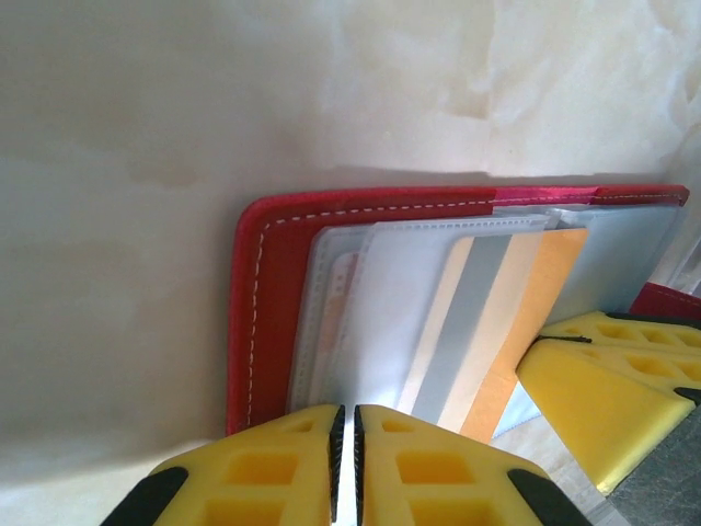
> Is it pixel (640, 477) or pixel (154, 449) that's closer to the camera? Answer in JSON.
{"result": "pixel (154, 449)"}
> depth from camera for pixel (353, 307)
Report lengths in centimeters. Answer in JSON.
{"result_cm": 8.3}
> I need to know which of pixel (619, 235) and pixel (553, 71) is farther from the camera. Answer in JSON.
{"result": "pixel (619, 235)"}
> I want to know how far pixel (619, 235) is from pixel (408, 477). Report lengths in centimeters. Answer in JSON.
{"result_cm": 10.7}
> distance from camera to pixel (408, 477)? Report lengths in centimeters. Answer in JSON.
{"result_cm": 7.0}
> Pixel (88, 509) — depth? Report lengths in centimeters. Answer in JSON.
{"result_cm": 8.2}
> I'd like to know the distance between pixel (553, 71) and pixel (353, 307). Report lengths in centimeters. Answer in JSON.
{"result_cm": 6.4}
